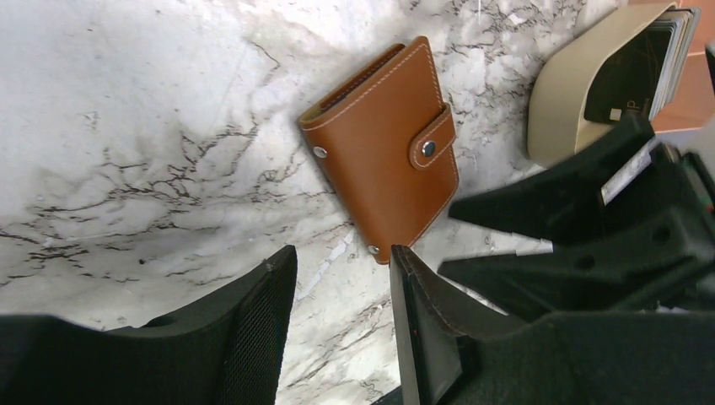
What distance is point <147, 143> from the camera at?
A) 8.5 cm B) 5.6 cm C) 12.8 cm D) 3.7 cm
C) 12.8 cm
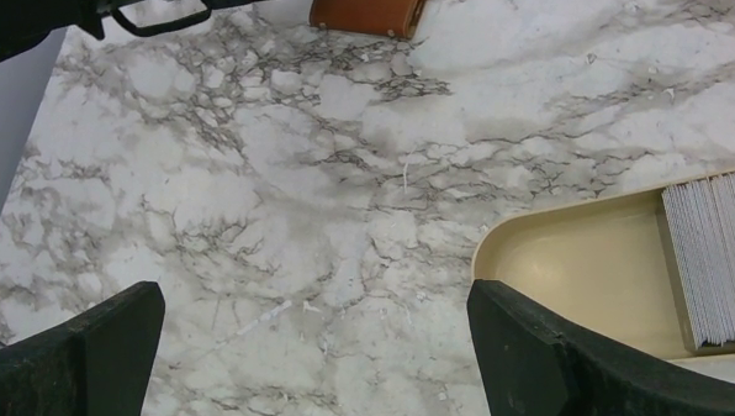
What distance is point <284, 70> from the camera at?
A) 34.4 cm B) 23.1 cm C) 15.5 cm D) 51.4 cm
D) 51.4 cm
